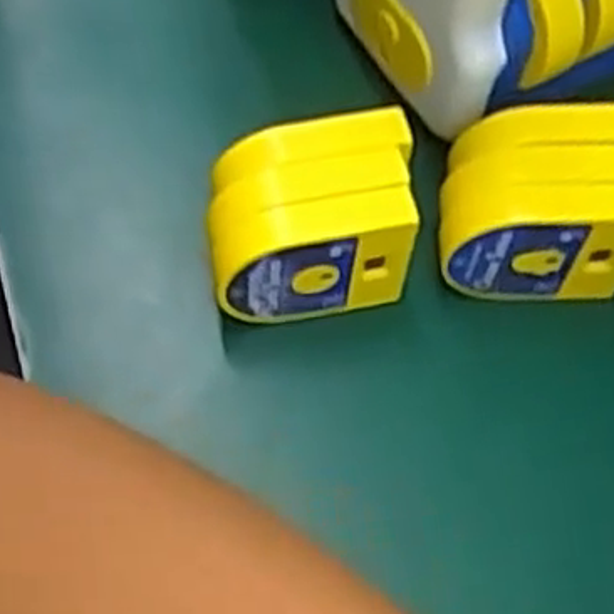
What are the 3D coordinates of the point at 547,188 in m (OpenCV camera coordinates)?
(0.086, -0.042, 0.405)

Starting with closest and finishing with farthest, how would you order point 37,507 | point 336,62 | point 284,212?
point 37,507
point 284,212
point 336,62

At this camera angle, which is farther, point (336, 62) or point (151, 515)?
point (336, 62)

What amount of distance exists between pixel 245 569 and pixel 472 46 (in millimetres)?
210

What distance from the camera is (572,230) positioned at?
15.81 inches

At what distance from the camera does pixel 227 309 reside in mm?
417

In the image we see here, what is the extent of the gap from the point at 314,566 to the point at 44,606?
82mm

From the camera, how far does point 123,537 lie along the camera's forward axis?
0.322m

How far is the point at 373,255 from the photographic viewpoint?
40.9 cm

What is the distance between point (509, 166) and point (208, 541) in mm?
180

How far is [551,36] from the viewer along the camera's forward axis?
0.420 meters

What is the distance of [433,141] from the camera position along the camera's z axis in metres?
0.455

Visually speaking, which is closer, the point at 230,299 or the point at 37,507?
the point at 37,507

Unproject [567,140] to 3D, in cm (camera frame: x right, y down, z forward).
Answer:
(9.5, -6.0, 41.4)

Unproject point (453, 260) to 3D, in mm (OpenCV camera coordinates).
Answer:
(55, -17, 416)

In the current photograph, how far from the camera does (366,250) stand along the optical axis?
404mm

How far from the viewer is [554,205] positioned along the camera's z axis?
39.9 cm

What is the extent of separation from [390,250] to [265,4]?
0.155 m

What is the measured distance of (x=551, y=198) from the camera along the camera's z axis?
40.1cm

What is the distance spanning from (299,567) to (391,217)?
13.1cm

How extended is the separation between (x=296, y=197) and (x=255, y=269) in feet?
0.096

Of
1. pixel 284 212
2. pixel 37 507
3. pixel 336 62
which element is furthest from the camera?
pixel 336 62

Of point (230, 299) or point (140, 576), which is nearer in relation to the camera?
point (140, 576)
